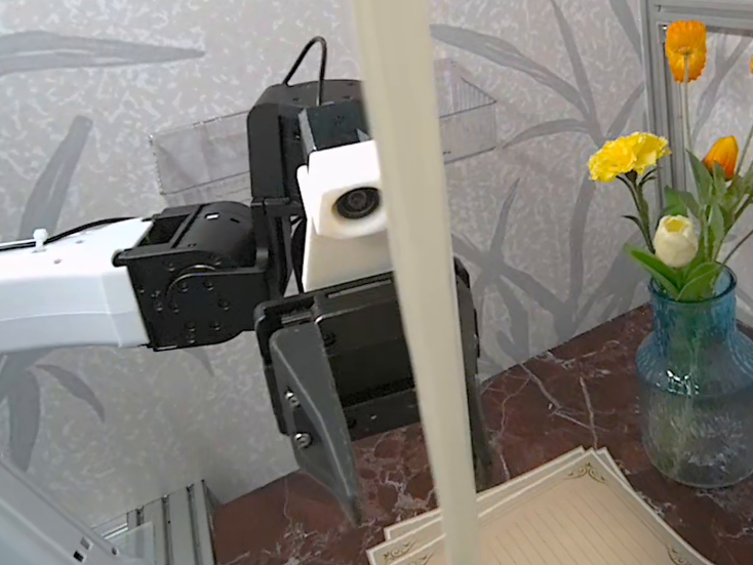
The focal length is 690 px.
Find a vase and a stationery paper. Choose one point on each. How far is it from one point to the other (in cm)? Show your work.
Vase: at (702, 396), depth ≈ 66.0 cm
Stationery paper: at (586, 562), depth ≈ 65.2 cm
Gap across the image ≈ 18.2 cm
Depth gap = 66.0 - 65.2 = 0.8 cm
Total distance = √(gap across the image² + depth gap²) = √(18.2² + 0.8²) = 18.2 cm
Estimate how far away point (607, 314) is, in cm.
105.7
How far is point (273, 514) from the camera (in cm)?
78.9
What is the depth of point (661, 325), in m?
0.683
